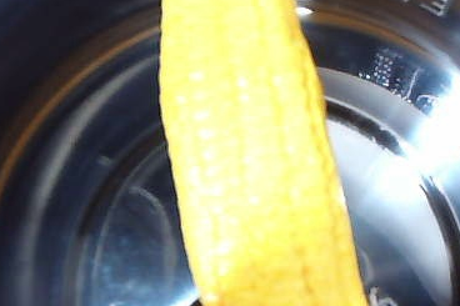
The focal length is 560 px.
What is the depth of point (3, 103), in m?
0.161
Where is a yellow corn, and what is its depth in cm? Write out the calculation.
Location: (268, 236)
Edges: (181, 223), (343, 198)
Size in the image = sqrt((343 - 181)**2 + (223 - 198)**2) = 164 px
True size ~ 3.4 cm
Distance = focal length * true size / size in the image = 560 * 3.4 / 164 = 11.6 cm
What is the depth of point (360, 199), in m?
0.204
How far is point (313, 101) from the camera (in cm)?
12.0
